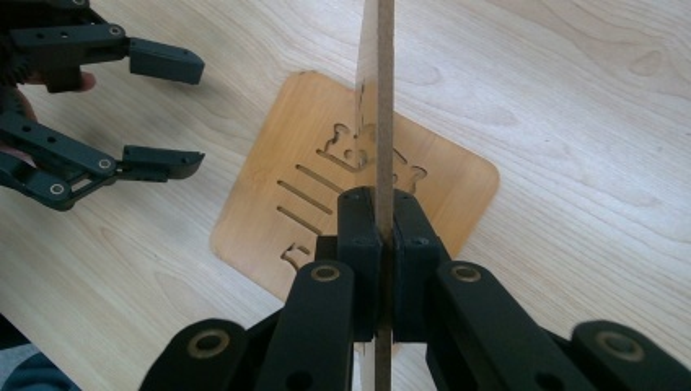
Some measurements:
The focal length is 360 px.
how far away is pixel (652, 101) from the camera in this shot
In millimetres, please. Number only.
186
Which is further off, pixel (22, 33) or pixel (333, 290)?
pixel (22, 33)
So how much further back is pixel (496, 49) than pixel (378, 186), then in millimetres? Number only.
120
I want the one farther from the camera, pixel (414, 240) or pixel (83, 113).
pixel (83, 113)
